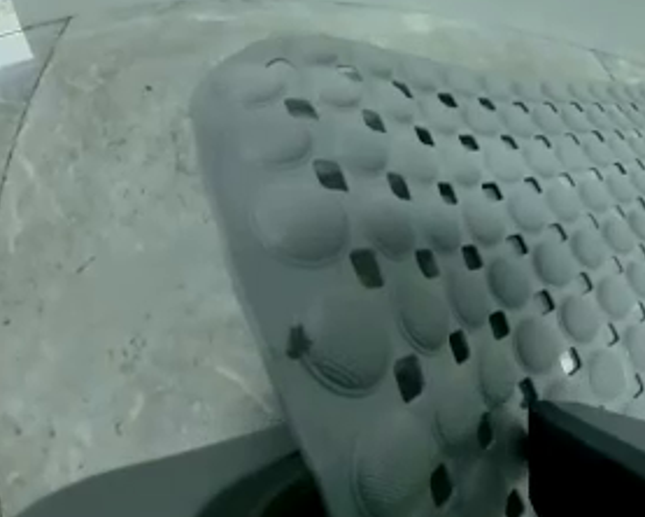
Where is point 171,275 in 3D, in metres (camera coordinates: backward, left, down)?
(-0.132, 0.054, 0.006)

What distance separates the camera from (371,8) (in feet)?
0.66

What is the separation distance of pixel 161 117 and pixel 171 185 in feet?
0.12

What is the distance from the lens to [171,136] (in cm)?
15.4

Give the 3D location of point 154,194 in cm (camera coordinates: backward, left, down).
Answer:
(-14.3, 6.6, -2.4)

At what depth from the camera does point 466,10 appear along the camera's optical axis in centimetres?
19.7

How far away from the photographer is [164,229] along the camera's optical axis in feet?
0.45

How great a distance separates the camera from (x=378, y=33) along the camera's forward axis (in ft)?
0.64

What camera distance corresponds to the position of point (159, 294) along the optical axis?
5.07 inches

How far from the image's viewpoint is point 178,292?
130mm

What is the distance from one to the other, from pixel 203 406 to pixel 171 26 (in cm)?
18.8

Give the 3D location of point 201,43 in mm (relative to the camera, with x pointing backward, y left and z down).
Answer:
(-176, 70, -109)

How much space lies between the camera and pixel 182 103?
16.0 cm

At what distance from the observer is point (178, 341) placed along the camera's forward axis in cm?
12.3
